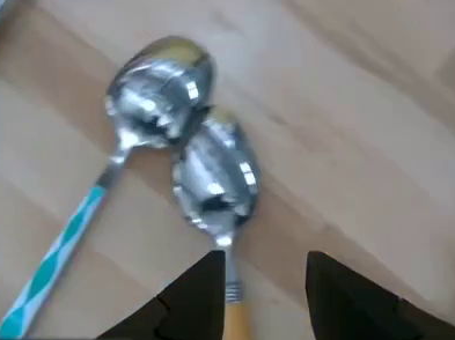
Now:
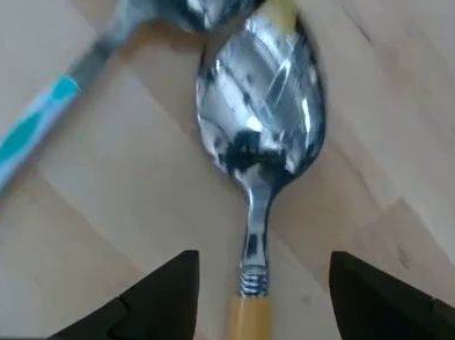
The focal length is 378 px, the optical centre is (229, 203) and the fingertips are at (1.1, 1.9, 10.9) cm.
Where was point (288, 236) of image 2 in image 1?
[252, 259]
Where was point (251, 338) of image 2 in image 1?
[236, 331]
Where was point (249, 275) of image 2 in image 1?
[229, 289]
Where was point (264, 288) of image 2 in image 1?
[240, 296]
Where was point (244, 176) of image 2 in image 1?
[213, 225]
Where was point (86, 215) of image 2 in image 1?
[121, 267]
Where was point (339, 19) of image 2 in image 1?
[258, 113]
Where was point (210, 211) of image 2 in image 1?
[194, 253]
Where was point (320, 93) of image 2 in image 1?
[252, 158]
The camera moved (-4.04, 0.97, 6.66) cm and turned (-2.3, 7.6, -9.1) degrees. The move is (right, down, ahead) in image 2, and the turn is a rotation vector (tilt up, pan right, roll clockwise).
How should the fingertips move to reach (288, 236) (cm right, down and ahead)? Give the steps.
Match in image 1: (252, 259)
Lens distortion: small
With the camera's turn undone = (252, 259) rotated by (2.3, -7.6, 9.1) degrees = (194, 243)
Shift in x = 194 − 288 = -94 px
Pixels from centre = 194 − 229 = -35 px
Depth = (focal length × move right − pixels from centre × move ahead) / shift = (378 × (-4.04) − (-35) × 6.66) / (-94) = (-1527.12 − (-233.1)) / (-94) = -1294.02 / (-94) = 13.8 cm
Right of the camera = (x − centre x) × depth / focal length = (288 − 229) × 13.8 / 378 = 2.2 cm
Down from the camera = (y − centre y) × depth / focal length = (236 − 203) × 13.8 / 378 = 1.2 cm
Offset = (right, down, depth) − fingertips = (2.2, 1.2, 13.8) − (1.1, 1.9, 10.9) = (1.1, -0.7, 2.9) cm
Would closing now pinch that exact spot? no
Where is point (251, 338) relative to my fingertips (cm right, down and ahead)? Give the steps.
Match in image 1: (236, 331)
Lens distortion: small
With the camera's turn undone = (236, 331) rotated by (2.3, -7.6, 9.1) degrees = (167, 311)
Shift in x = 167 − 251 = -84 px
Pixels from centre = 167 − 229 = -62 px
Depth = (focal length × move right − pixels from centre × move ahead) / shift = (378 × (-4.04) − (-62) × 6.66) / (-84) = (-1527.12 − (-412.92)) / (-84) = -1114.2 / (-84) = 13.3 cm
Right of the camera = (x − centre x) × depth / focal length = (251 − 229) × 13.3 / 378 = 0.8 cm
Down from the camera = (y − centre y) × depth / focal length = (338 − 203) × 13.3 / 378 = 4.8 cm
Offset = (right, down, depth) − fingertips = (0.8, 4.8, 13.3) − (1.1, 1.9, 10.9) = (-0.3, 2.9, 2.4) cm
Would closing now pinch that exact spot? no
